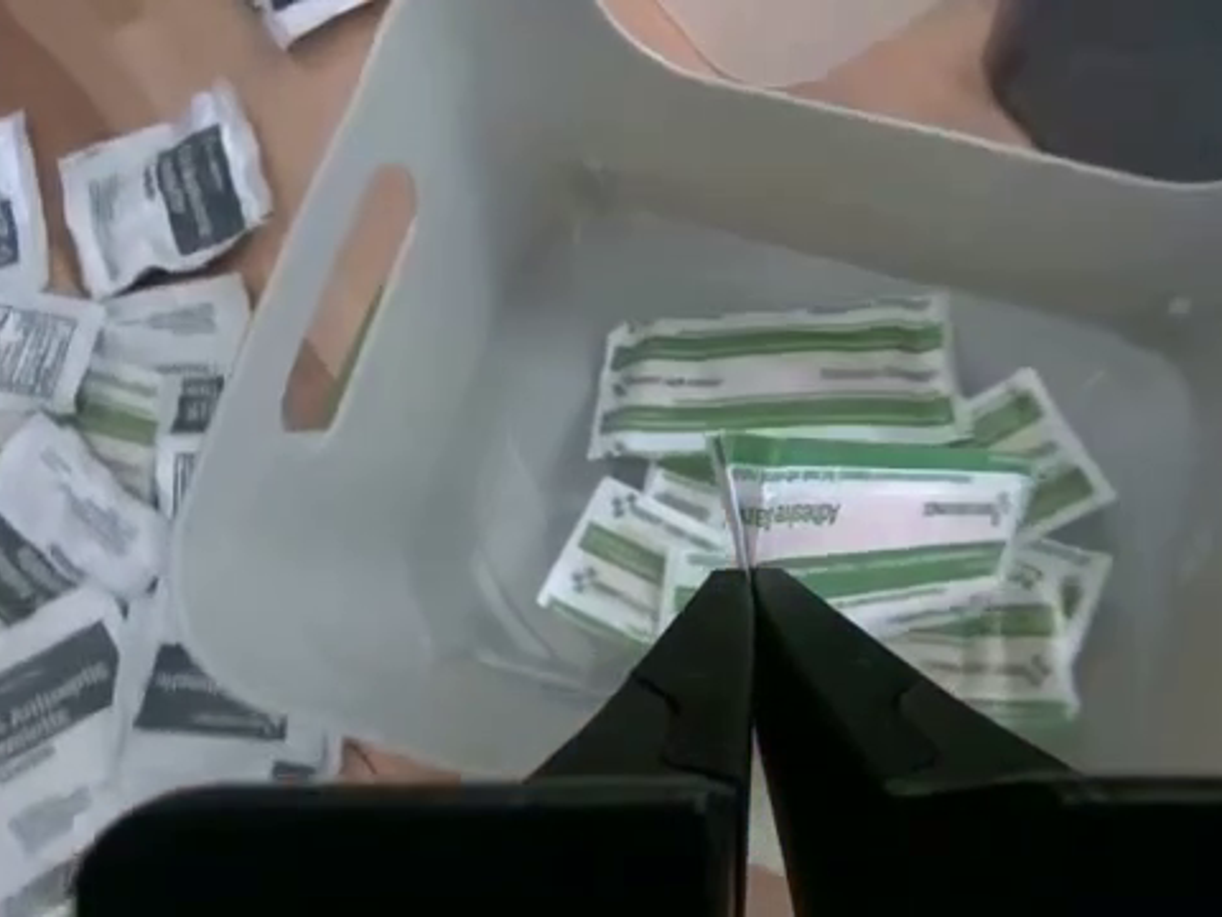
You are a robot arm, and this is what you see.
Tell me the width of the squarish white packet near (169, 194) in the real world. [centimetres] Roughly 5.5 cm.
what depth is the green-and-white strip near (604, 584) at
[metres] Approximately 0.186 m.
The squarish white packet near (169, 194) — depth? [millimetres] Around 226 mm.
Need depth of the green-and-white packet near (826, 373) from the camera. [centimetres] It's 19.6 cm away.
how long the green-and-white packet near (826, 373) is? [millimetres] Around 85 mm, longest side.
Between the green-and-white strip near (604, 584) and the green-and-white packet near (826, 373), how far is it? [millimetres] Close to 72 mm.
